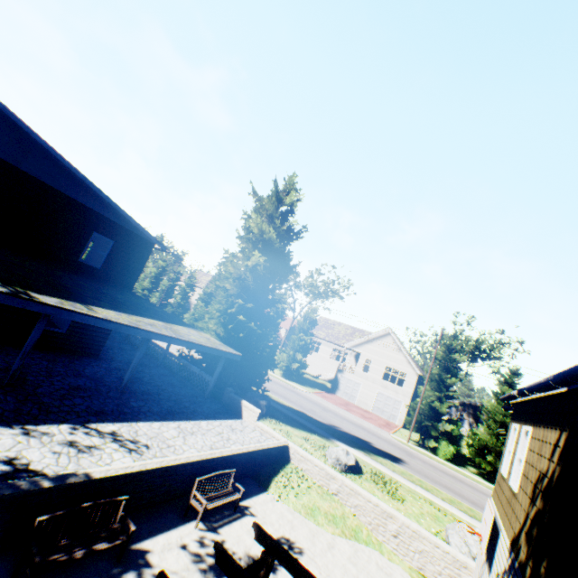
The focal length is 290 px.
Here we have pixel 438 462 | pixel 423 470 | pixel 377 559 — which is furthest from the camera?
pixel 438 462

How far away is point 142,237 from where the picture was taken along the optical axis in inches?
636

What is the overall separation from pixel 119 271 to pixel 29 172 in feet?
18.3

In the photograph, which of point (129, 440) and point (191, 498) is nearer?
point (191, 498)

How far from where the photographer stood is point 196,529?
8039 mm

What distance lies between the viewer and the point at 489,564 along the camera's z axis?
7.61 metres

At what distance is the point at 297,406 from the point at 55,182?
2187cm

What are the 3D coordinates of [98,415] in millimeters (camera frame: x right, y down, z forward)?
(-6460, 4312, 9820)

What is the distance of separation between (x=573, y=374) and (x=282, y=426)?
1563cm

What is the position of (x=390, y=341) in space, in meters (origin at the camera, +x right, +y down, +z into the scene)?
(13.83, 7.19, 39.34)

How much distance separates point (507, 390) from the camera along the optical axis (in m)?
27.1

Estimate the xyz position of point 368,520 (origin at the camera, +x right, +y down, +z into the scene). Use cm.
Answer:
(314, 910, 1135)

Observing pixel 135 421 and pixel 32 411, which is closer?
pixel 32 411

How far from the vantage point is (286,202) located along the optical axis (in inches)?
739

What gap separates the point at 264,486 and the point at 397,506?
6.33 meters

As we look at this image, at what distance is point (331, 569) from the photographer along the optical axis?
28.4 feet

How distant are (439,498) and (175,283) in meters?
54.2

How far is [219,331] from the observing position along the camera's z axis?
19125 millimetres

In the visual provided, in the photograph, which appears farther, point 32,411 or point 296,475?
point 296,475

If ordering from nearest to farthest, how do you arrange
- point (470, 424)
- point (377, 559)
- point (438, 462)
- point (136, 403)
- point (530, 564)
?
point (530, 564) → point (377, 559) → point (136, 403) → point (438, 462) → point (470, 424)

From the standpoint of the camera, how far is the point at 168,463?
8195 mm

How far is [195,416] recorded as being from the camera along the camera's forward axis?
43.4 ft

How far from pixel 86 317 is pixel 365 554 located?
42.0 feet
